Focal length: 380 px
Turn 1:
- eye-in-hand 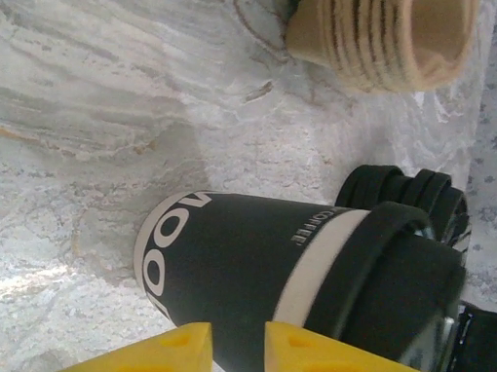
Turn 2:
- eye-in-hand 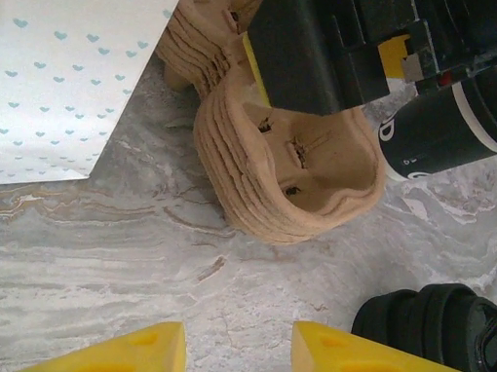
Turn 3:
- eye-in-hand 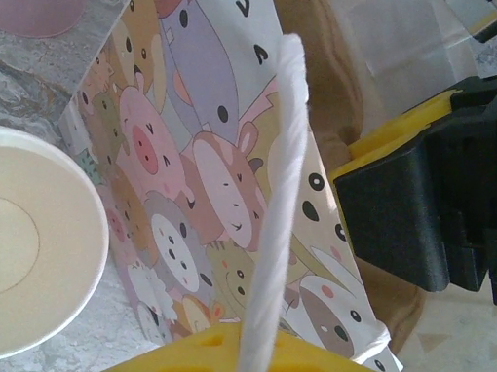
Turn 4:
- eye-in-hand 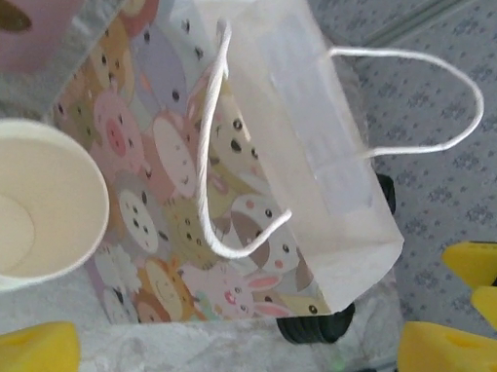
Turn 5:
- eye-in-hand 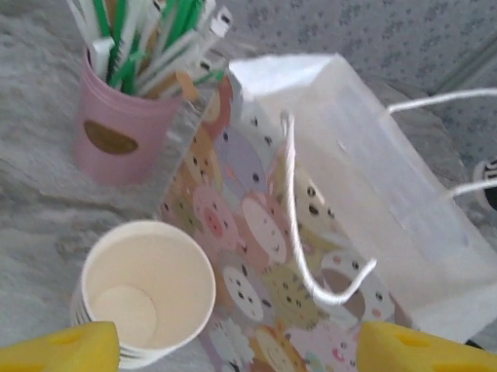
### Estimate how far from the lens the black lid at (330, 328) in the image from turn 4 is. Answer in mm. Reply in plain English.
It's 506mm away.

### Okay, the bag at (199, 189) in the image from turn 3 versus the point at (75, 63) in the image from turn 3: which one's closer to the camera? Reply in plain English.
The bag at (199, 189) in the image from turn 3, it seems.

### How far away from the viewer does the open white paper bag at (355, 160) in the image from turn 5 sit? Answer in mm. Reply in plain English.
It's about 328mm away.

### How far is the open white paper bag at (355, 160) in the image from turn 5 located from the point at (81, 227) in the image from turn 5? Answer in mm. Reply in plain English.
300mm

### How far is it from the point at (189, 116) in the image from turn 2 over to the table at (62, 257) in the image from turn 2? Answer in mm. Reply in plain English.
I'd say 132mm.

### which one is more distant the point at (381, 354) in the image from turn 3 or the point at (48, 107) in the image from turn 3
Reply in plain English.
The point at (48, 107) in the image from turn 3 is further.

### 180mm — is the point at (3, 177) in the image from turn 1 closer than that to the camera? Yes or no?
Yes

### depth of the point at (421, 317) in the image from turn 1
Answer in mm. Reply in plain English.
It's about 99mm away.

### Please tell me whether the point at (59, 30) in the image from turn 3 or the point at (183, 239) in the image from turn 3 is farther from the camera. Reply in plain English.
The point at (59, 30) in the image from turn 3, it's more distant.

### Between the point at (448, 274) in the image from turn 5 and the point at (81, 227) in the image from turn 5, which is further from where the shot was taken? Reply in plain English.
My answer is the point at (81, 227) in the image from turn 5.

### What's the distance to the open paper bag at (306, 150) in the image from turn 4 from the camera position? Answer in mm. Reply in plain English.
About 306mm from the camera.

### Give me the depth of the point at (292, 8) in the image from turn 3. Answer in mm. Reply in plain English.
Roughly 204mm from the viewpoint.

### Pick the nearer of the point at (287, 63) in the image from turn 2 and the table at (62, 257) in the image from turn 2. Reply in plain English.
The point at (287, 63) in the image from turn 2 is nearer.

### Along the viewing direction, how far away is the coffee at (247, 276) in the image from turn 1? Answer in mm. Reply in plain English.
It's roughly 123mm from the lens.

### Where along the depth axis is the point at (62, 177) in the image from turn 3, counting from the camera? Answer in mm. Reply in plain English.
It's roughly 170mm from the lens.

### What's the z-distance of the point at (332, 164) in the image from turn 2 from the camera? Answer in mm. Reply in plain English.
Around 258mm.

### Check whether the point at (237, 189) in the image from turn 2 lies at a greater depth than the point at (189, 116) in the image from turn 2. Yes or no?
No

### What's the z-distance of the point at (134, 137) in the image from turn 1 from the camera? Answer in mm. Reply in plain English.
169mm.

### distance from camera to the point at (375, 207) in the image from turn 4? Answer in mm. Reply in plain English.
I'd say 283mm.

